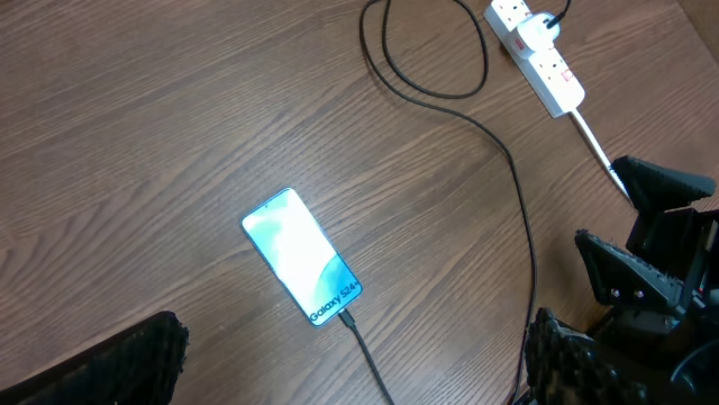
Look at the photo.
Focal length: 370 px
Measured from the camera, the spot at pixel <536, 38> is 52.4 cm away.
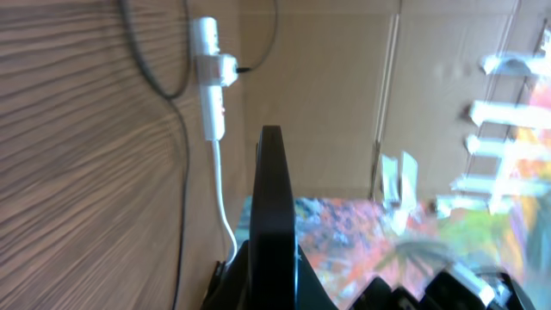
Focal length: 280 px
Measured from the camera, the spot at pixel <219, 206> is 61.2 cm away.
